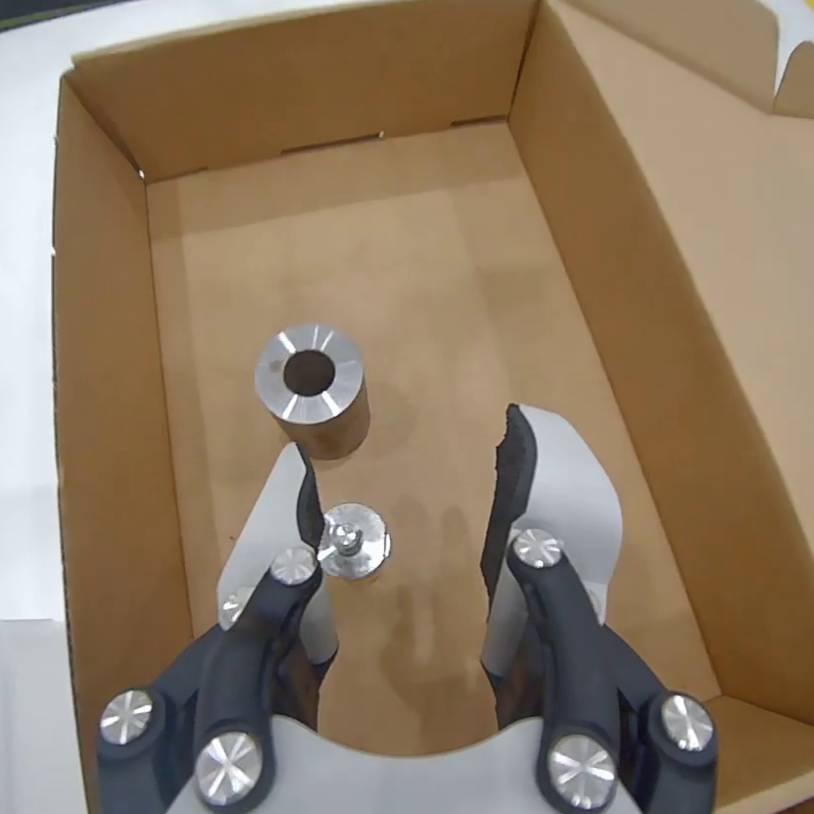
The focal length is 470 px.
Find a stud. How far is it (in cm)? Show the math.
Pixel: (352, 539)
Edge pixels: (349, 580), (362, 505)
Apparent size = sqrt((362 - 349)^2 + (580 - 505)^2) = 76 px
Real size ≈ 3.0 cm
Depth = focal length * real size / apparent size = 470 * 3.0 / 76 = 18.6 cm
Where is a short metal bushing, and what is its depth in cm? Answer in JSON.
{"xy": [311, 390], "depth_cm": 17.4}
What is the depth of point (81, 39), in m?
0.277
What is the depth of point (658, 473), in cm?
19.6
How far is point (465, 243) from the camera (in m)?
0.237
